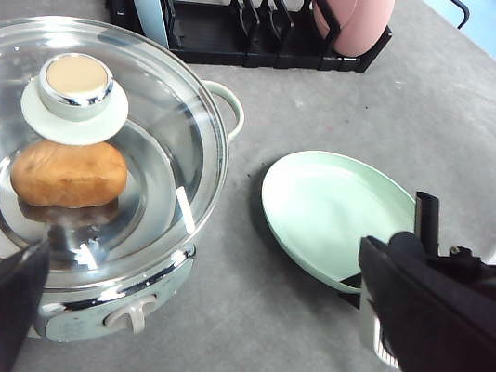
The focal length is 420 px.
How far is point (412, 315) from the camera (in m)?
0.089
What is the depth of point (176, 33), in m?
0.613
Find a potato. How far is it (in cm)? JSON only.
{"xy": [53, 174], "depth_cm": 34.3}
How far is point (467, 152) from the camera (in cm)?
64.4
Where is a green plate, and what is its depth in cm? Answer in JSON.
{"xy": [325, 199], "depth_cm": 52.0}
